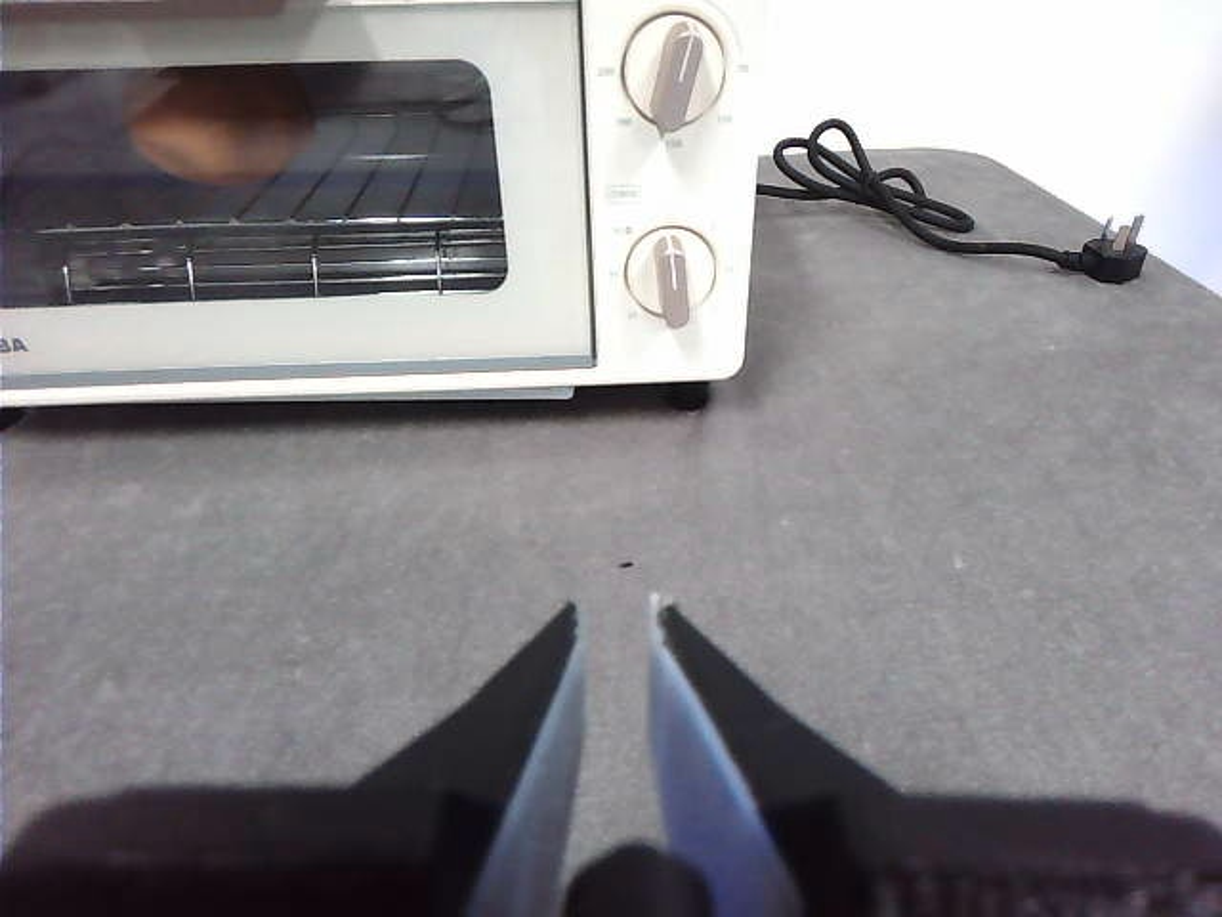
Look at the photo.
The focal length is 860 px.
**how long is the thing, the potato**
~6.4 cm

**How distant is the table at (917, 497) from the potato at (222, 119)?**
~30.4 cm

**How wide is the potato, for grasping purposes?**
~4.1 cm

